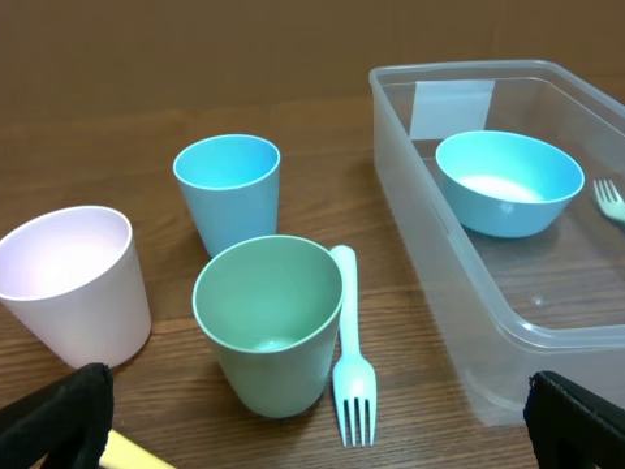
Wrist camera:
Question: As seen in the photo, which lies farther from the camera: pixel x=98, y=110 or pixel x=18, y=188?
Answer: Pixel x=98, y=110

Question: How far away from the viewer does pixel x=567, y=235 sit? (Unit: inches)
Answer: Around 14.1 in

Question: Length of the straight line joining pixel x=599, y=112 and pixel x=554, y=209? (Unit: inches)
Answer: Around 4.1 in

Question: Length of the straight line joining pixel x=18, y=188 and pixel x=594, y=413? (Unit: inches)
Answer: Around 20.2 in

Question: What is the depth value of pixel x=594, y=413? (Unit: inches)
Answer: Around 2.8 in

